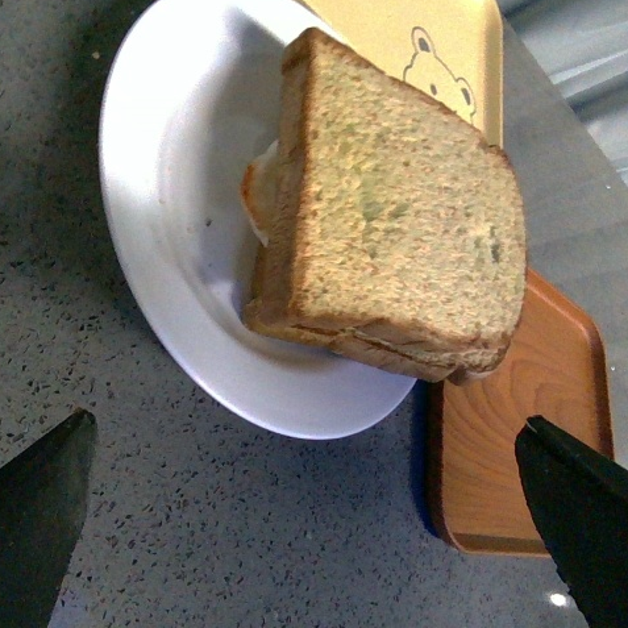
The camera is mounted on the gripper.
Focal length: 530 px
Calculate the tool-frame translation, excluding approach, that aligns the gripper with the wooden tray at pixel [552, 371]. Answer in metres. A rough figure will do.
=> 0.25 metres to the right, 0.20 metres down
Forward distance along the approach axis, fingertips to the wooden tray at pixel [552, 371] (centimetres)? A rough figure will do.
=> 29 centimetres
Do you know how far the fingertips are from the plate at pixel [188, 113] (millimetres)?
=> 158 millimetres
